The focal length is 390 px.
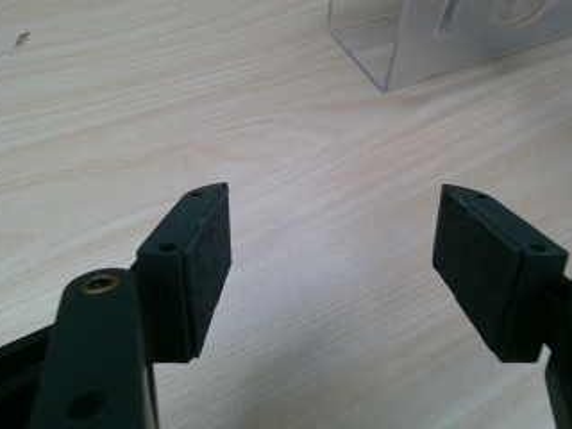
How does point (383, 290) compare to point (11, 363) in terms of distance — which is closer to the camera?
point (11, 363)

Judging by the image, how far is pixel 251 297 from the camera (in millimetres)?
148

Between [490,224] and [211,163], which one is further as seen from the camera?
[211,163]

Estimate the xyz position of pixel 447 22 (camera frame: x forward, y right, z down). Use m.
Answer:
(0.180, 0.078, -0.092)

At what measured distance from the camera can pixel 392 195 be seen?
0.173 m

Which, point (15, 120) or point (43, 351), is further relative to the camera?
point (15, 120)

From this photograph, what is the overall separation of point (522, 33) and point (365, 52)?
0.300 feet

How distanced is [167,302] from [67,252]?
103mm

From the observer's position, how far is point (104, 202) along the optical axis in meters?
0.171

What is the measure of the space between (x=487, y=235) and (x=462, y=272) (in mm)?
15

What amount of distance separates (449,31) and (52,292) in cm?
20.9

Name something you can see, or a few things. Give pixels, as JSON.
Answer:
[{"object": "clear plastic stand", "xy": [431, 40]}]

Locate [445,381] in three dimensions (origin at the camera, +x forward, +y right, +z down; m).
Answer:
(0.130, 0.055, 0.058)

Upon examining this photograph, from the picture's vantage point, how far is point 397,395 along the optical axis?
0.420 feet

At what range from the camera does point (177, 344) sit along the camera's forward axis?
0.080 meters

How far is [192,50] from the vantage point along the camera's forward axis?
0.755 ft

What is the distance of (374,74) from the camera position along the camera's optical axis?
0.707ft

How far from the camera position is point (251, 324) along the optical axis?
5.60 inches
